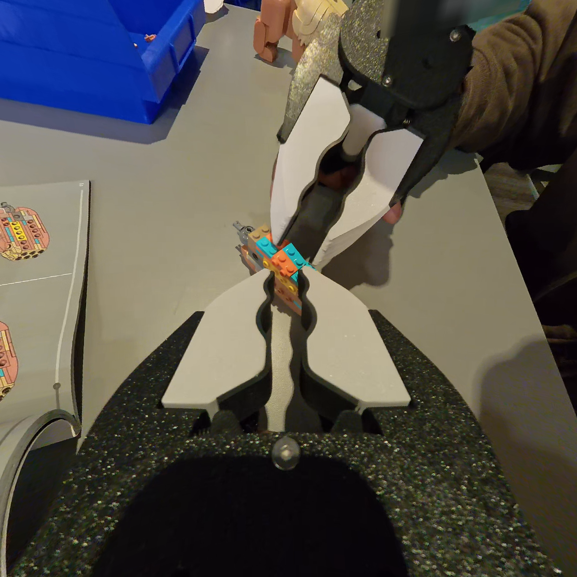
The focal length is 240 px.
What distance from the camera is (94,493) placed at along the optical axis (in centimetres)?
4.8

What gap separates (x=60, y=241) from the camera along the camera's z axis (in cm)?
17.6

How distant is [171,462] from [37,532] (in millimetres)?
136

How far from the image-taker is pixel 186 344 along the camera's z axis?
0.08 metres

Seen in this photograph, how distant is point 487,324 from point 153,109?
1.221ft

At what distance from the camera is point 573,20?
23.6 centimetres

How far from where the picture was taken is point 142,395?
0.07m

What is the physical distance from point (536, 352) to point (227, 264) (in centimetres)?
25.5

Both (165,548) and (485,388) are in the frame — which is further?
(485,388)

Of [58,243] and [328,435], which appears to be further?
[58,243]

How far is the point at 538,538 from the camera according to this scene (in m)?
0.14

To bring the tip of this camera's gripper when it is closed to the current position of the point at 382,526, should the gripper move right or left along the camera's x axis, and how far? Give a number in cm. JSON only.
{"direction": "right", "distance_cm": 1.7}

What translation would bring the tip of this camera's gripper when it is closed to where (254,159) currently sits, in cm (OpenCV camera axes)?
(-3.4, -12.4, 10.6)

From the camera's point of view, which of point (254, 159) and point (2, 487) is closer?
point (2, 487)

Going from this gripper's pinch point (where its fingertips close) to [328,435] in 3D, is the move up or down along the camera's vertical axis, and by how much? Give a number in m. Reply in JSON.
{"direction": "down", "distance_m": 0.041}

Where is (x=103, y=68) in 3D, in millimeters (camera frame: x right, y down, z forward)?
(-155, -185, 204)

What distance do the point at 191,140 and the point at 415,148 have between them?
0.714 ft

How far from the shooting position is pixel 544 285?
231mm

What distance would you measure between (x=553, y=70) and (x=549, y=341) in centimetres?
28.0

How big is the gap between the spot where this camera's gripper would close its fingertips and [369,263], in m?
0.10

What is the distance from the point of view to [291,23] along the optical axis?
1.034 feet

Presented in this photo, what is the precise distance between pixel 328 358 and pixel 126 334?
0.14 meters

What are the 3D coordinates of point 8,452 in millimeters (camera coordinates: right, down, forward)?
(-109, 64, 94)

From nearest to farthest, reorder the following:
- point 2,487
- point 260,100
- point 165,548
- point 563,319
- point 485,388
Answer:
point 165,548
point 2,487
point 485,388
point 563,319
point 260,100

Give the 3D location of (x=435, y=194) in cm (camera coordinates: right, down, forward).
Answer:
(16.1, -10.3, 26.5)

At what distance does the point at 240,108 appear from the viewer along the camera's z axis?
0.939ft

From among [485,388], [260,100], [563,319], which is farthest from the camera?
[260,100]
